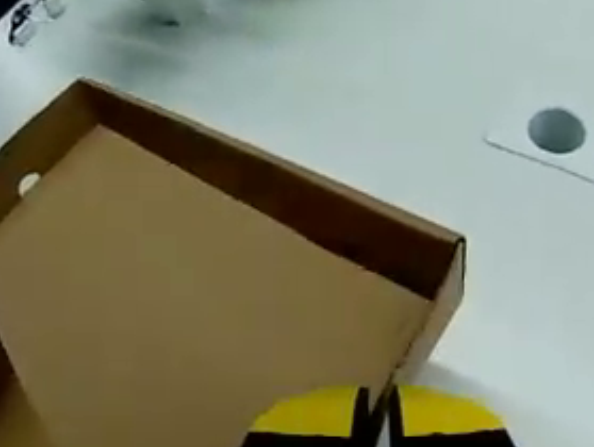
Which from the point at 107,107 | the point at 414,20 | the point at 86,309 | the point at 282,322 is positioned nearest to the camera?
the point at 282,322

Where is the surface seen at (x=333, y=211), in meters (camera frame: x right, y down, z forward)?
(0.014, -0.004, 0.171)

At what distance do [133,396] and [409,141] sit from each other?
23.5cm

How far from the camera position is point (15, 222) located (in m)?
0.272

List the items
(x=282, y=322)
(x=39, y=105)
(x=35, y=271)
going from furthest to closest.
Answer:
(x=39, y=105)
(x=35, y=271)
(x=282, y=322)

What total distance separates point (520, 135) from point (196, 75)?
12.63 inches

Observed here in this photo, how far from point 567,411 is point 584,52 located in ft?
0.900

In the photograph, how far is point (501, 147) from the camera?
0.270m

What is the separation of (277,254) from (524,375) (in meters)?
0.137

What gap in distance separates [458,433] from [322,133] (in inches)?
10.74

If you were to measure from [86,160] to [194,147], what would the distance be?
0.378ft

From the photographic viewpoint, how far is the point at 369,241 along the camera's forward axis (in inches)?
6.54

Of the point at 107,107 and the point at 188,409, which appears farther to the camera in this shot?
the point at 107,107

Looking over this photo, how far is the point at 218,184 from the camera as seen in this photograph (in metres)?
0.224

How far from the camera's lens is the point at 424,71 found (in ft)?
1.084

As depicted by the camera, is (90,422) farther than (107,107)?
No

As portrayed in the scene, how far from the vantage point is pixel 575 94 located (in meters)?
0.268

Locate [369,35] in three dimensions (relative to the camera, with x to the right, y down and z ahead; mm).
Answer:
(62, -171, 378)

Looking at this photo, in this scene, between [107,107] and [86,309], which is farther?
[107,107]

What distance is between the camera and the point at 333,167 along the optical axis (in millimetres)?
311

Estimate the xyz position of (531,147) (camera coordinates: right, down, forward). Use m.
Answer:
(0.152, -0.049, 0.261)

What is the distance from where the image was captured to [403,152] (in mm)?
296

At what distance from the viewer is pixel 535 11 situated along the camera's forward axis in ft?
1.073
